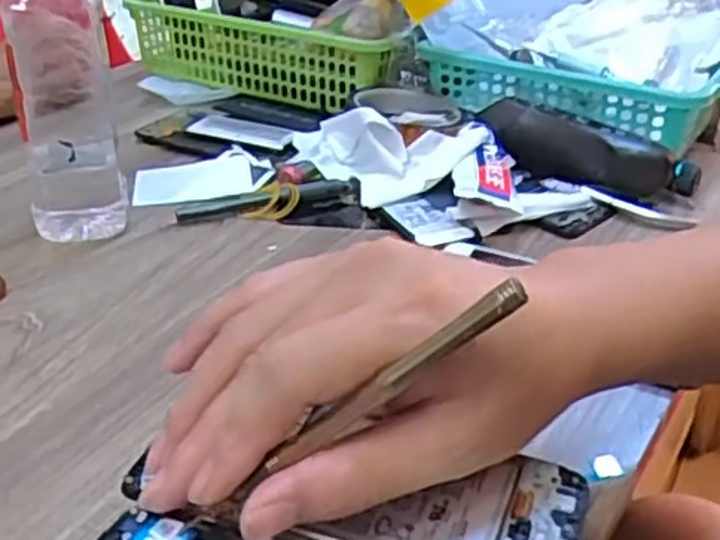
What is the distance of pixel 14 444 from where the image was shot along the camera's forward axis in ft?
1.265

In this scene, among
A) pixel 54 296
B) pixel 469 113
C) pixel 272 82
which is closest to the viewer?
pixel 54 296

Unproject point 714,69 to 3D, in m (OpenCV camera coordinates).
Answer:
(0.267, -0.152, 0.654)

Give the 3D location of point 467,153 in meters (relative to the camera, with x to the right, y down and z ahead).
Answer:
(0.073, -0.079, 0.588)

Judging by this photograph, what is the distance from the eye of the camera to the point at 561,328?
0.297 meters

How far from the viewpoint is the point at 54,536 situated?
13.47 inches

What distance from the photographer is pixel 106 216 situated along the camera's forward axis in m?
0.548

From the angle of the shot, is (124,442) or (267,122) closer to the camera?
(124,442)

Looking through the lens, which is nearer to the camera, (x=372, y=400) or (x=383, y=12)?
(x=372, y=400)

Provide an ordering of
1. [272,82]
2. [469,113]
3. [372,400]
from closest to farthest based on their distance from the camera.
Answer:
[372,400], [469,113], [272,82]

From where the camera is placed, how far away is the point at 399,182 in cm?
59.6

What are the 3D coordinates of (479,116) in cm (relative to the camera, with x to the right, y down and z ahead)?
(8.8, -11.3, 63.3)

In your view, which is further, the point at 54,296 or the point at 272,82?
the point at 272,82

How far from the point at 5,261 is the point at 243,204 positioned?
0.507 feet

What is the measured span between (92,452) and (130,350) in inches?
3.04

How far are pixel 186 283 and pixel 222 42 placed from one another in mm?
314

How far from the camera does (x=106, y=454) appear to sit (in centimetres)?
38.0

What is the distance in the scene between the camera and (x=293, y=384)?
261 millimetres

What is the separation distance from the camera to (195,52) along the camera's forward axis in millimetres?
763

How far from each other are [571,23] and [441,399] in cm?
46.9

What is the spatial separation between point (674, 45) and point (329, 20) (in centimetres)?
26.0

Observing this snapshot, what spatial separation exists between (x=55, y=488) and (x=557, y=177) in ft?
1.238

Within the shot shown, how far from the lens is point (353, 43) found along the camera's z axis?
0.670 meters
